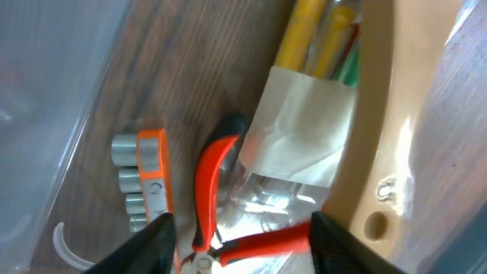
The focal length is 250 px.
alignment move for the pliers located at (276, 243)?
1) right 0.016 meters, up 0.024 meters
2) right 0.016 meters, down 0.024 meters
2) right 0.016 meters, down 0.024 meters
